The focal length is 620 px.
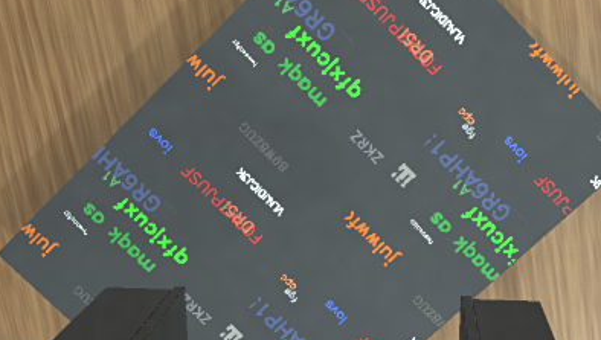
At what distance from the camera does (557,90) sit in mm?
181

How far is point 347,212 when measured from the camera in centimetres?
20.3

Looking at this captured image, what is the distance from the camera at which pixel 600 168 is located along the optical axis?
0.605 ft

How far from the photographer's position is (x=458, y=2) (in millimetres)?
180

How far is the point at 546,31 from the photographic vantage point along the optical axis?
18.7cm

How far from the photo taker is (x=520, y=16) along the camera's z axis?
18.7 centimetres

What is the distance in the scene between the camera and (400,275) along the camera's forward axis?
0.672 ft

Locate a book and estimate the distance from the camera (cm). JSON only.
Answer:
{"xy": [328, 174], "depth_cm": 20.1}

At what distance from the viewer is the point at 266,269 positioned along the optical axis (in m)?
0.21
